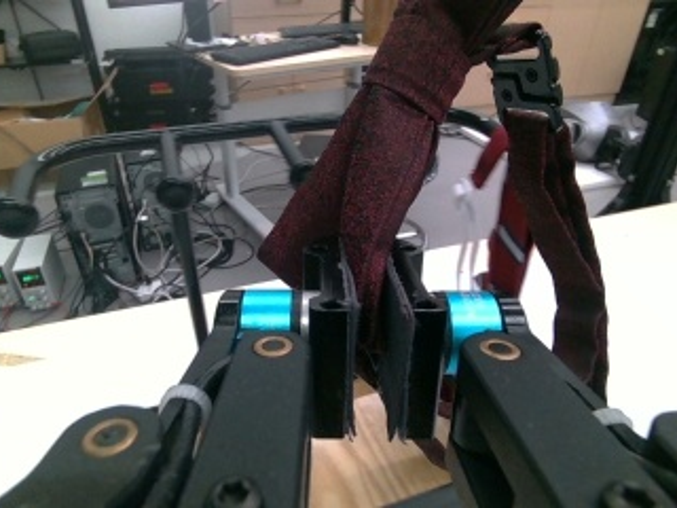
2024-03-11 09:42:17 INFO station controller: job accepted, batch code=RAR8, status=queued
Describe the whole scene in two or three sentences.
A black robotic gripper with bright blue parts holds a piece of dark red fabric above a pale tabletop. Behind it is a cluttered workspace with a black tubular frame, electronic equipment and tangled cables on the floor. A desk with a keyboard on it stands farther back.

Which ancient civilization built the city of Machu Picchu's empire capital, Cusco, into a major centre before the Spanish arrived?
The Inca

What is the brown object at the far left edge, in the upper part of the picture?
It is a cardboard box.

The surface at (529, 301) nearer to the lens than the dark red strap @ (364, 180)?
No.

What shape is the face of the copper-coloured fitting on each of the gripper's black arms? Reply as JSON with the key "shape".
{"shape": "round"}

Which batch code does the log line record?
The log line records batch code RAR8.

